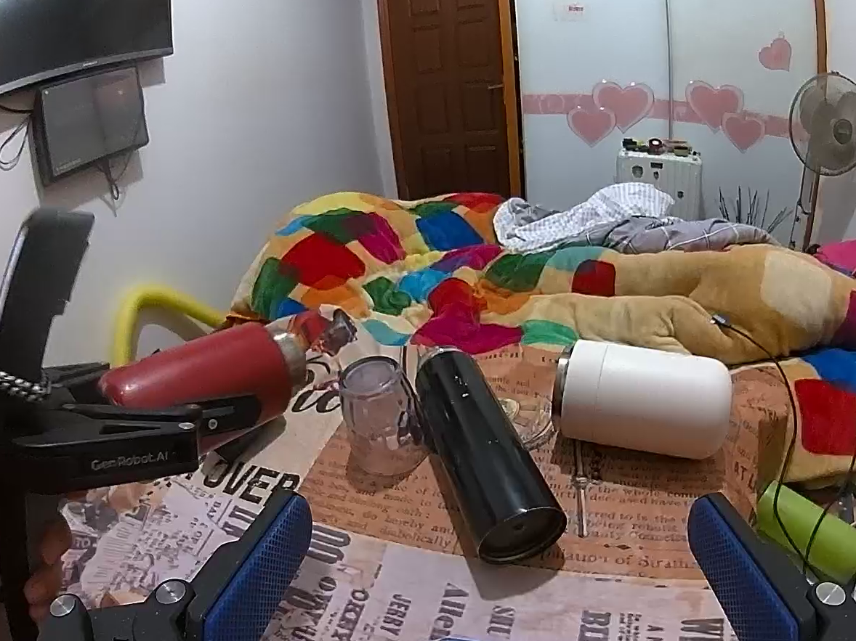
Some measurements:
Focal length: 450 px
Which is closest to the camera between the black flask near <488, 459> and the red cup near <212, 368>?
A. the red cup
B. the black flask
A.
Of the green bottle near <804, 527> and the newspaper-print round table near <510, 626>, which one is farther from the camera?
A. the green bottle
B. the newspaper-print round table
A.
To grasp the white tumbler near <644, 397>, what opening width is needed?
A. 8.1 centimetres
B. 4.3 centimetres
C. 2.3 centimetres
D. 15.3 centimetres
A.
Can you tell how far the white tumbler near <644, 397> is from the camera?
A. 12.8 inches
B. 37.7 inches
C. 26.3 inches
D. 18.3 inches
A.
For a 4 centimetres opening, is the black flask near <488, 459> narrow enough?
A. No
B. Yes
A.
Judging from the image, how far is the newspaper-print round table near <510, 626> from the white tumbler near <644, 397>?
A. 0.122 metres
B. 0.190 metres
B.
